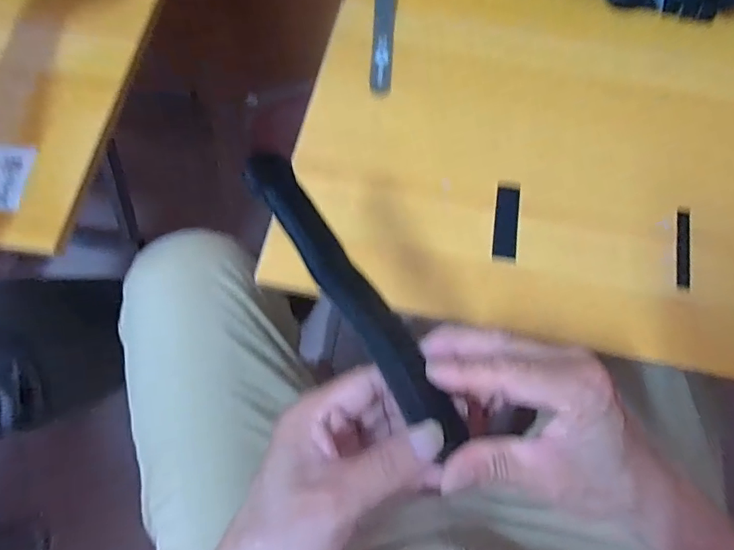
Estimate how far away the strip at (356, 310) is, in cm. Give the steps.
Edges: (262, 152), (455, 450)
True size: about 19.6 cm
Size in the image = sqrt((455 - 262)^2 + (450 - 152)^2) = 355 px
Focal length: about 500 px
Depth = focal length * true size / size in the image = 500 * 19.6 / 355 = 27.6 cm
